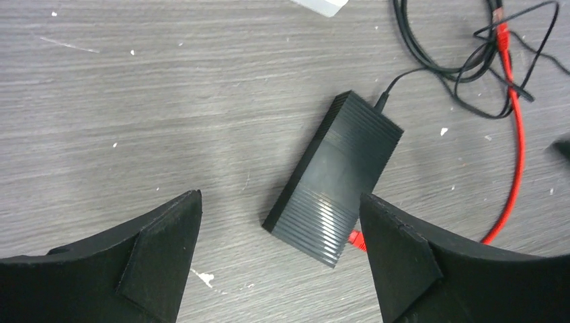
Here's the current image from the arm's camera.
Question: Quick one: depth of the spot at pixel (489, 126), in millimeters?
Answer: Somewhere near 332 mm.

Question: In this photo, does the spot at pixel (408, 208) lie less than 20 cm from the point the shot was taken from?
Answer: no

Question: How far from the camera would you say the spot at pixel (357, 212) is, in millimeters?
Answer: Roughly 251 mm from the viewpoint.

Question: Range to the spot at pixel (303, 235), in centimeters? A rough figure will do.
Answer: 24 cm.

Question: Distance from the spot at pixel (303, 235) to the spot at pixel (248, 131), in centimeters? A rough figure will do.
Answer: Somewhere around 10 cm.

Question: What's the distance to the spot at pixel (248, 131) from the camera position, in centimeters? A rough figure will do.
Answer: The camera is 25 cm from the spot at pixel (248, 131).

